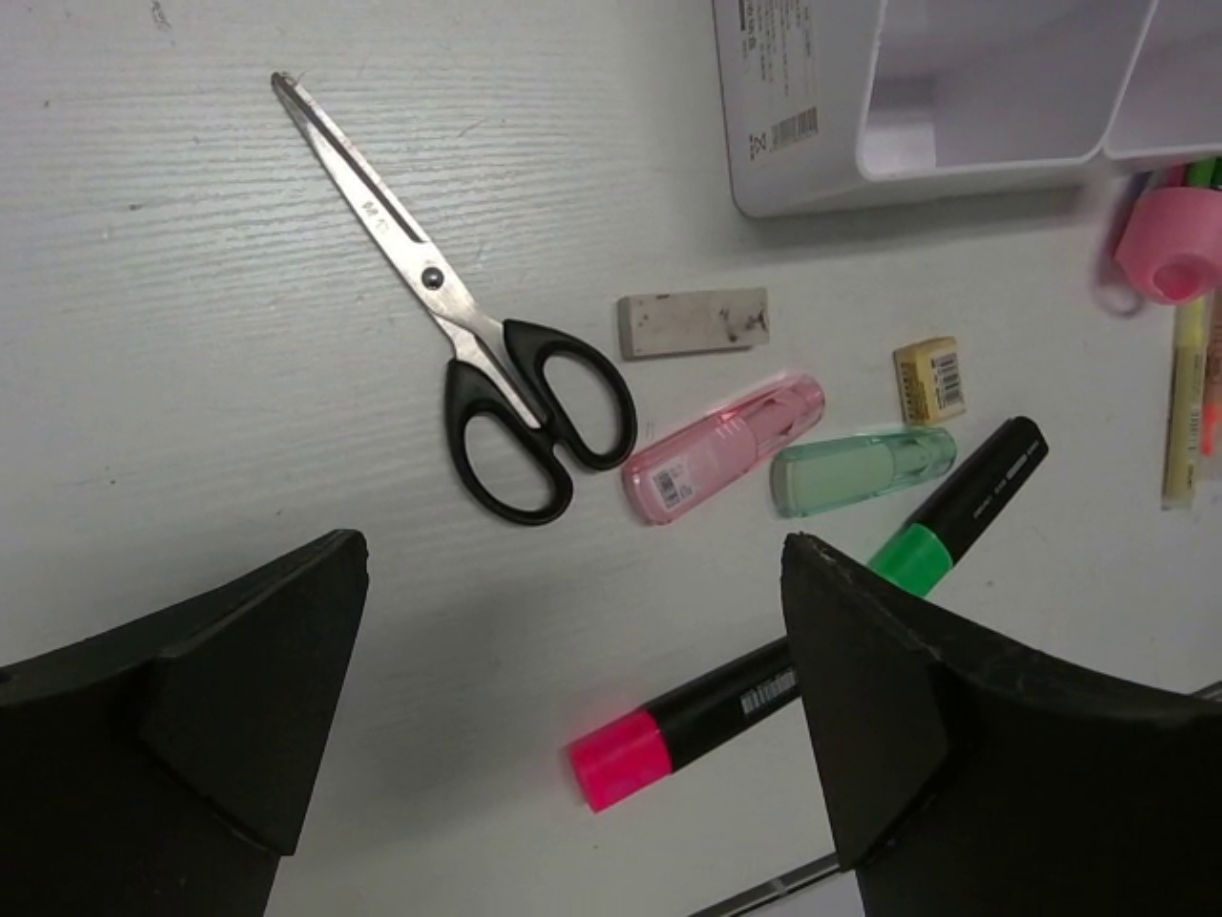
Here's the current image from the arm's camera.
please estimate depth for the small yellow eraser at (927, 367)
Use m. Digits only.
Answer: 0.298
Give your best guess for how wide the small yellow eraser at (927, 367) is. Use m. Digits only.
Answer: 0.024
Quick one: is the pink highlighter at (673, 476) under 0.06 meters wide?
Answer: yes
What's the actual width across the grey eraser at (711, 319), in m? Digits only.
Answer: 0.020
Estimate how far the scissors at (520, 400) lies from the pink highlighter at (673, 476) in the physical scene. Use m. Digits only.
Answer: 0.060
